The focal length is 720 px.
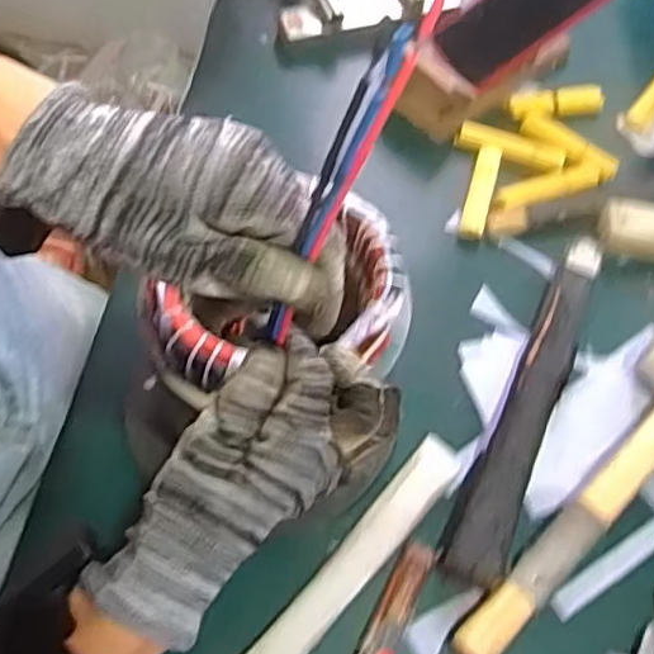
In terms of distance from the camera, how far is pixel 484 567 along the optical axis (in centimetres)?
46.9

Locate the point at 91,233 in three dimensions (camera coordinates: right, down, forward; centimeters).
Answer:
(-8.4, -3.3, 25.6)

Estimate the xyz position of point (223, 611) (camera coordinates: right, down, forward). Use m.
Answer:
(-0.065, 0.178, 0.469)

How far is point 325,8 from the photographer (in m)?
0.695

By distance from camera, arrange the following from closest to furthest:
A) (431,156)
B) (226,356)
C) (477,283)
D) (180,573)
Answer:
(180,573) < (226,356) < (477,283) < (431,156)

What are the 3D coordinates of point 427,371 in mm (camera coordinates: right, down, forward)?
(78, 34, 567)

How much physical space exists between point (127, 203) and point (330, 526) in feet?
1.034

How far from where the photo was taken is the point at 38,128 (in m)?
0.245

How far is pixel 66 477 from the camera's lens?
0.511 m

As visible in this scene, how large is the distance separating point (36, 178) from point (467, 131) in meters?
0.487

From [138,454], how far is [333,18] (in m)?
0.456

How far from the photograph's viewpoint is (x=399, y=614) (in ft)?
1.532

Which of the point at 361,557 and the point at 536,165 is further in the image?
the point at 536,165

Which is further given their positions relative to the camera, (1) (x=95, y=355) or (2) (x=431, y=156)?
(2) (x=431, y=156)

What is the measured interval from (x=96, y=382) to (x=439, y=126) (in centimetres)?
37.4

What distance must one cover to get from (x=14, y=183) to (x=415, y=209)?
1.436 ft

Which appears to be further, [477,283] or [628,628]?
[477,283]

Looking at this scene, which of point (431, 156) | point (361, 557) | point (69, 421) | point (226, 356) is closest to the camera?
point (226, 356)

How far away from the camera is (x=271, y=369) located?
1.031 ft

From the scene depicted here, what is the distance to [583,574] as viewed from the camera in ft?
1.639

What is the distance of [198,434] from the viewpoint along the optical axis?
311mm

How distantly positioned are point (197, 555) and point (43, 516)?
0.780ft

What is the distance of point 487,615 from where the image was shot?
46.4cm
